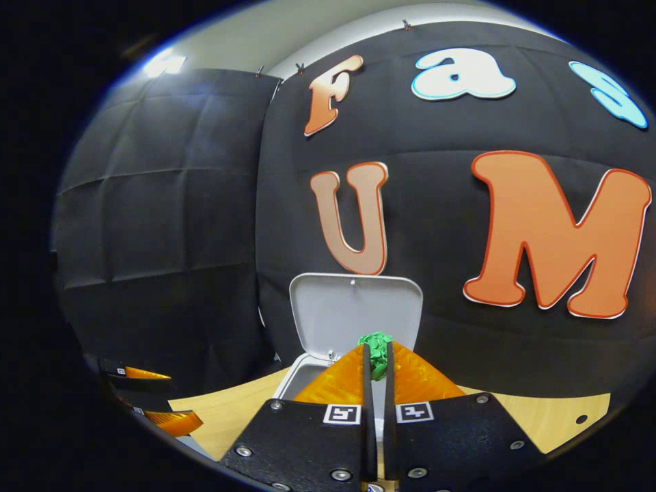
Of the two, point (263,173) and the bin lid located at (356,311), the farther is point (263,173).
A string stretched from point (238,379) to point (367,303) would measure 1.012 m.
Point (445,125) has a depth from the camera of 0.350 m.
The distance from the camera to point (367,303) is 0.331 m.
